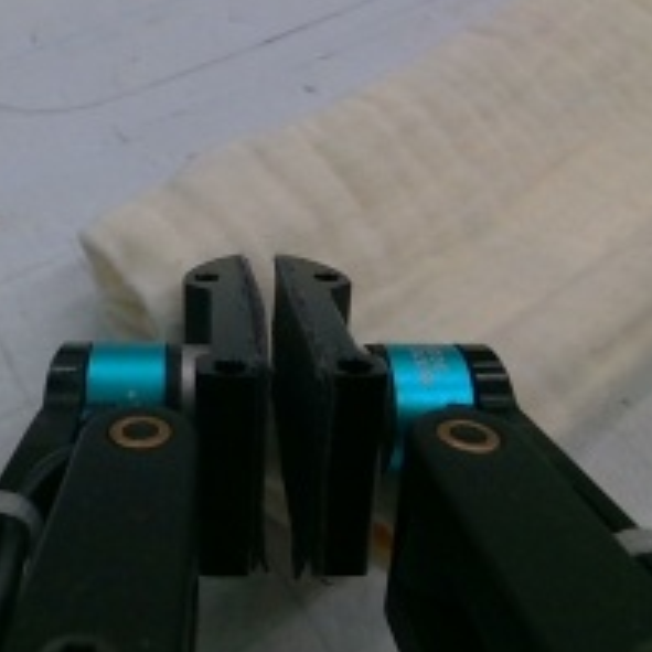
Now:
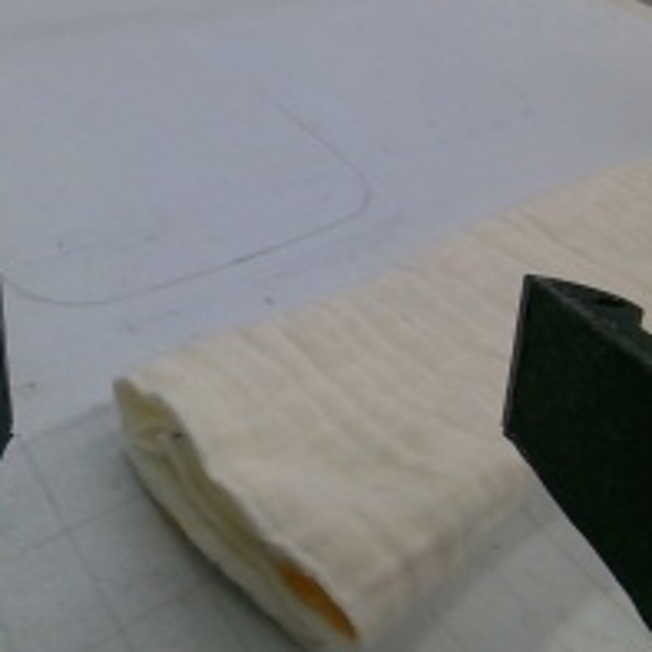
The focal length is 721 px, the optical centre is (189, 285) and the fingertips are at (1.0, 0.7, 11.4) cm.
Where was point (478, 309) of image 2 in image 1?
[584, 99]
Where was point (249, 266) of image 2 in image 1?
[283, 47]
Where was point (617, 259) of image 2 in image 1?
out of view
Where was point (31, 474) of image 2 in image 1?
out of view
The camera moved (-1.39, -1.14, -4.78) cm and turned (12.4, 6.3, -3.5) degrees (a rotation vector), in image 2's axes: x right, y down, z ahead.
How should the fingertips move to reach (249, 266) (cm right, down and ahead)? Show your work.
In image 1: (283, 47)
Lens distortion: small
With the camera's turn undone = (283, 47) rotated by (-12.4, -6.3, 3.5) degrees = (209, 216)
Parallax in y = 216 - 266 = -50 px
Pixels from centre = 216 - 285 = -69 px
Depth = (focal length * move down - pixels from centre * move ahead) / parallax = (721 * (-1.14) - (-69) * (-4.78)) / (-50) = (-821.94 - 329.82) / (-50) = -1151.76 / (-50) = 23.0 cm
Right of the camera = (x - centre x) * depth / focal length = (249 - 189) * 23.0 / 721 = 1.9 cm
Down from the camera = (y - centre y) * depth / focal length = (266 - 285) * 23.0 / 721 = -0.6 cm
From the fingertips = (right, down, depth) - fingertips = (1.9, -0.6, 23.0) - (1.0, 0.7, 11.4) = (0.9, -1.3, 11.6) cm
Would the fingertips close on that exact spot? no
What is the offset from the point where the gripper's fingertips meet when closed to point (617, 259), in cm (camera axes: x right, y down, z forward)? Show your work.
In image 1: out of view, so can't triangulate
Depth by eye: about 22.9 cm
Right of the camera = (x - centre x) * depth / focal length = (617 - 189) * 22.9 / 721 = 13.6 cm
Down from the camera = (y - centre y) * depth / focal length = (259 - 285) * 22.9 / 721 = -0.8 cm
From the fingertips = (right, down, depth) - fingertips = (13.6, -0.8, 22.9) - (1.0, 0.7, 11.4) = (12.6, -1.5, 11.5) cm
Would the fingertips close on that exact spot? no
